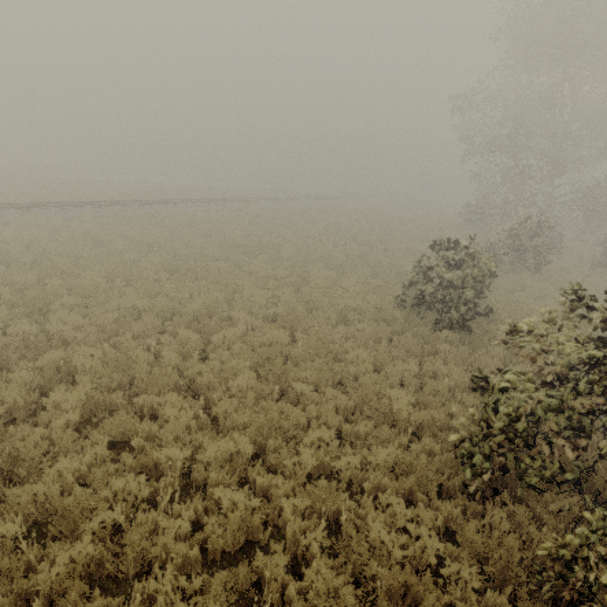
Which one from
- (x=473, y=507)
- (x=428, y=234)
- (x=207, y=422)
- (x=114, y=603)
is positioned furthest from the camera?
(x=428, y=234)

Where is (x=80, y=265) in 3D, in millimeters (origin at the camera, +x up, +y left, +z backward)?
(1473, 8209, -16125)

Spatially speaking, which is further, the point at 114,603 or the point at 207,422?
the point at 207,422

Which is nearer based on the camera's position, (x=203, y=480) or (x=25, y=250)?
(x=203, y=480)

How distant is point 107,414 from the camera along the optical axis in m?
8.18

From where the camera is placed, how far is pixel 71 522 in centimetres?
561

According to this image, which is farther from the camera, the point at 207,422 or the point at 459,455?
the point at 207,422

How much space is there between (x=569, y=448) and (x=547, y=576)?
5.84 ft

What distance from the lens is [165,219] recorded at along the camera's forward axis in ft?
92.5

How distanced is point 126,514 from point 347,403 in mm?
4234

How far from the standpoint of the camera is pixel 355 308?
43.9 ft

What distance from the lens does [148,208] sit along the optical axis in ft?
103

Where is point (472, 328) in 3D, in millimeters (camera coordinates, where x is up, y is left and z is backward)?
(-679, -5010, -13097)

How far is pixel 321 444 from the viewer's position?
7.29m

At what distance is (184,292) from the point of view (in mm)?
14694

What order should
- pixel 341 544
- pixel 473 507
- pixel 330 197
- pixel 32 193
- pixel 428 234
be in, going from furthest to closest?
pixel 330 197 > pixel 32 193 > pixel 428 234 > pixel 473 507 > pixel 341 544

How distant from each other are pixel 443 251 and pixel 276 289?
5719 millimetres

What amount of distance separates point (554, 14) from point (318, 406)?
33.1m

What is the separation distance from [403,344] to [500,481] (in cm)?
469

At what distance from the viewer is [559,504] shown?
20.9 ft

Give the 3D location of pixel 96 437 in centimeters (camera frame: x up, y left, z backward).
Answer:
(-214, 335, -735)
